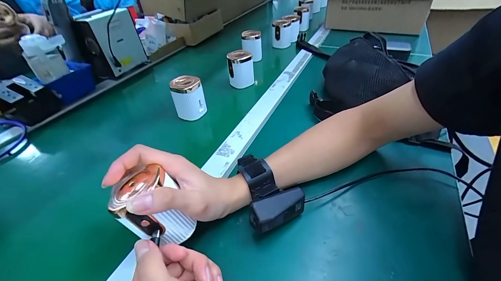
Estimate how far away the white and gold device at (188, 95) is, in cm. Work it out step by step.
Opposite edges: (182, 75), (194, 120)
True span ≈ 9.5 cm
Span in the image = √((194 − 182)² + (120 − 75)²) = 47 px
Focal length ≈ 240 px
Depth = focal length × true span / span in the image = 240 × 9.5 / 47 = 48.5 cm
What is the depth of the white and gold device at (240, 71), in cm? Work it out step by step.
Opposite edges: (238, 50), (243, 88)
True span ≈ 9.4 cm
Span in the image = √((243 − 238)² + (88 − 50)²) = 38 px
Depth = focal length × true span / span in the image = 240 × 9.4 / 38 = 59.4 cm
